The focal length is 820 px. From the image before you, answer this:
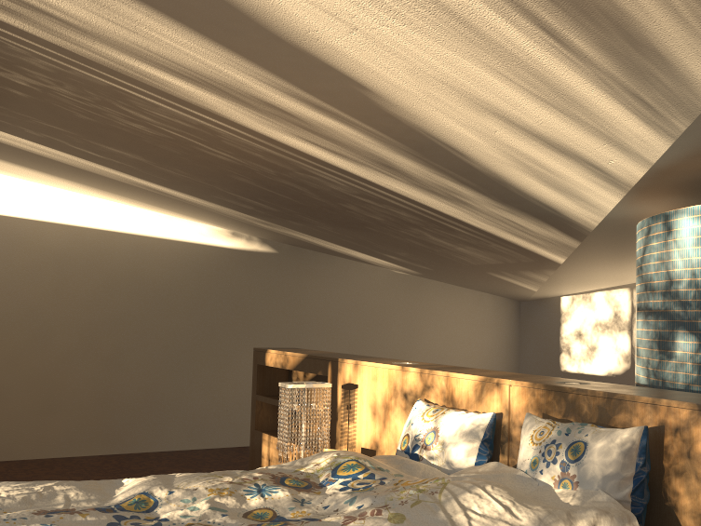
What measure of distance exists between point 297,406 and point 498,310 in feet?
17.0

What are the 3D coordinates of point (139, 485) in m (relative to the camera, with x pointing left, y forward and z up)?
(0.72, 2.89, -0.76)

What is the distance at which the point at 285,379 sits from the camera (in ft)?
19.1

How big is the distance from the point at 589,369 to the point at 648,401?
5.70 metres

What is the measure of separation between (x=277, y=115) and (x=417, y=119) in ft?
2.33

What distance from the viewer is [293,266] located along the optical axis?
7888 millimetres

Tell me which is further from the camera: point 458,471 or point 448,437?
point 448,437

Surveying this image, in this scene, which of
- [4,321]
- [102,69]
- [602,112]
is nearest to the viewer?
[602,112]

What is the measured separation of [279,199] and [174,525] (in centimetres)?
356

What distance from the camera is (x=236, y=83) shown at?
3.55 meters

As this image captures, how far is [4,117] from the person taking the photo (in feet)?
16.1

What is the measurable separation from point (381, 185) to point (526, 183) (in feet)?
3.18

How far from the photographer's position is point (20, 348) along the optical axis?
6.80 meters

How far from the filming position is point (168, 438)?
729 centimetres

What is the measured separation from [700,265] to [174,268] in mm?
4997

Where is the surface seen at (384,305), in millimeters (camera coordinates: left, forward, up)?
(-351, 8317, -433)

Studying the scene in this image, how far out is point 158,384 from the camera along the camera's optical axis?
7.28 meters

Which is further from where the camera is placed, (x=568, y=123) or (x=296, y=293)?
(x=296, y=293)

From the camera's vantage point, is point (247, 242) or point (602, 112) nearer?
point (602, 112)

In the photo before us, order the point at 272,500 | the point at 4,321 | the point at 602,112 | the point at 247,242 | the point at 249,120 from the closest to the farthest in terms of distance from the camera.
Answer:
the point at 272,500, the point at 602,112, the point at 249,120, the point at 4,321, the point at 247,242

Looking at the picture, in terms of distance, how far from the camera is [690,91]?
9.01 feet

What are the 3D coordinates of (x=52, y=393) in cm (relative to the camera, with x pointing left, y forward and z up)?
(240, 689, -106)

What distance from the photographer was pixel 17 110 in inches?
184
